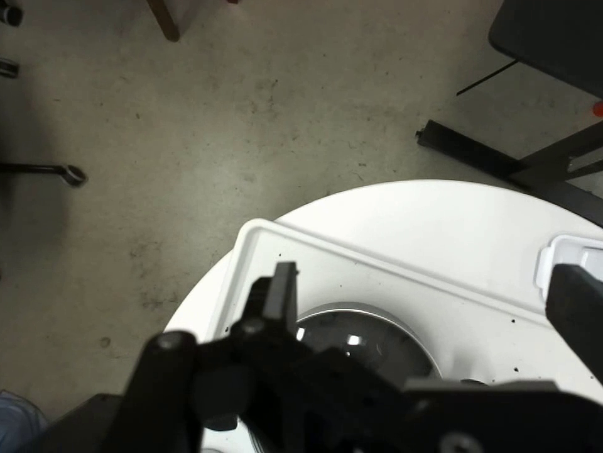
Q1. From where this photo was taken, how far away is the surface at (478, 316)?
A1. Around 64.4 centimeters.

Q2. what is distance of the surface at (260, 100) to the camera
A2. Around 150.7 centimeters.

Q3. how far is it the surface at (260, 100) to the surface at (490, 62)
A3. About 73.2 centimeters, straight-line.

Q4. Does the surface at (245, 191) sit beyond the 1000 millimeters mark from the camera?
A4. Yes

